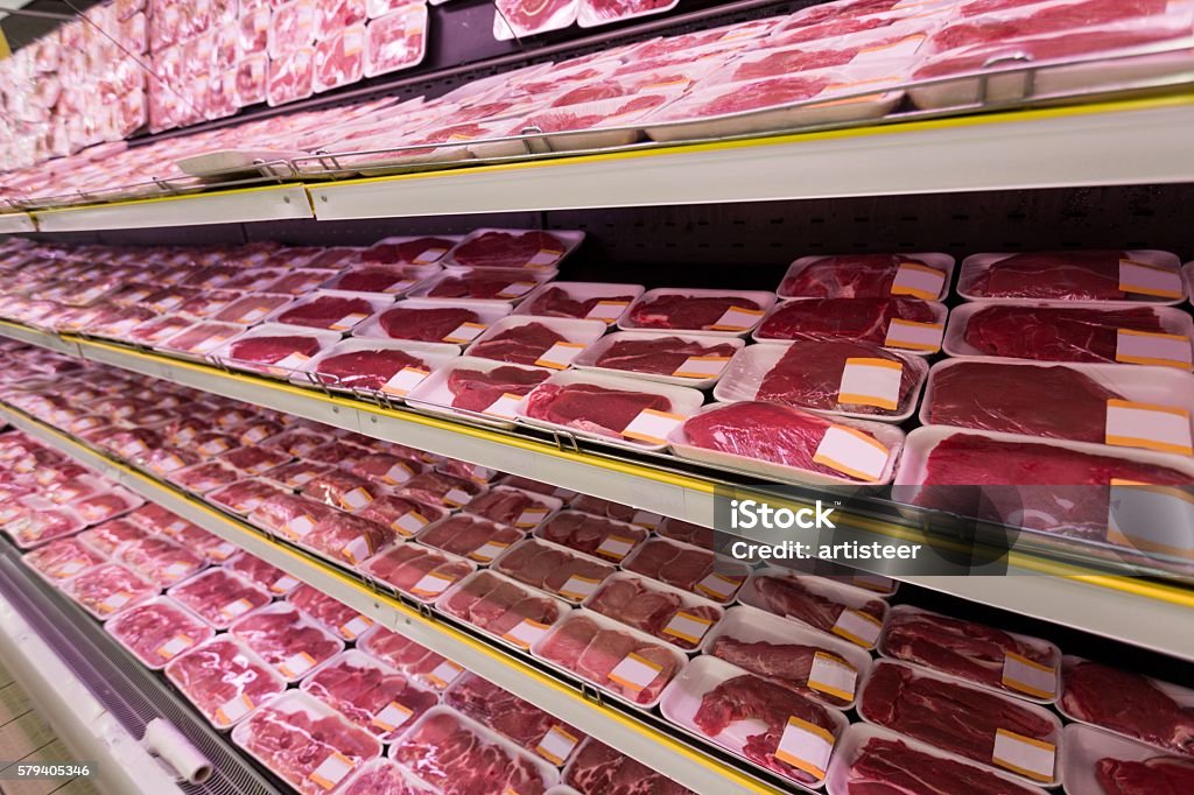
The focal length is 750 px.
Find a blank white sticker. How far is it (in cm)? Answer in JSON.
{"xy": [852, 452], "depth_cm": 62.3}
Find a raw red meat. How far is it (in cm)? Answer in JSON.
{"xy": [1055, 332], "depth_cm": 70.1}
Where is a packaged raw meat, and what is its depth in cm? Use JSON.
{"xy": [1075, 278], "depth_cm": 73.9}
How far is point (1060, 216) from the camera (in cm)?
78.9
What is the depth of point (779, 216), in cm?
94.2
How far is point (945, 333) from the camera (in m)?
0.764
